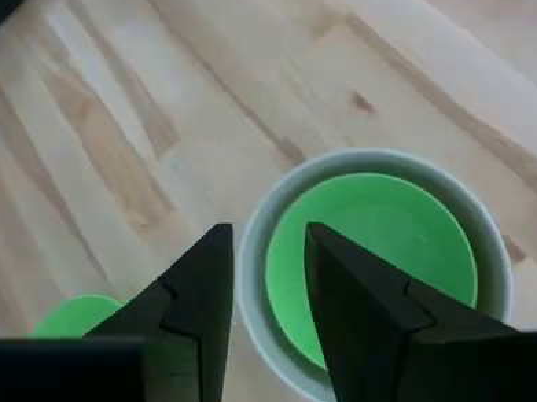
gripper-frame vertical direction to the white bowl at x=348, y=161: down
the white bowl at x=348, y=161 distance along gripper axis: 167 mm
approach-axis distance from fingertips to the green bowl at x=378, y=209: 187 mm
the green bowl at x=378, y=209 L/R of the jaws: right
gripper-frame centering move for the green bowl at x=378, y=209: right: 89 mm, down: 78 mm
